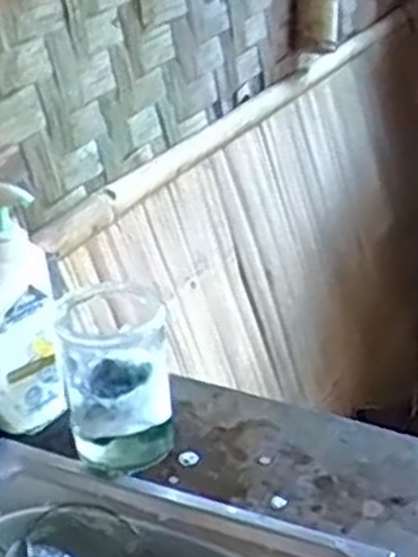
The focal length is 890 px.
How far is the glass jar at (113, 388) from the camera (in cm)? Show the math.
Edges: (107, 282), (120, 472)
Real size ≈ 17.8 cm
Size in the image = √((120 - 107)² + (472 - 282)²) = 190 px
Distance from the camera = focal length × real size / size in the image = 890 × 17.8 / 190 = 83.4 cm
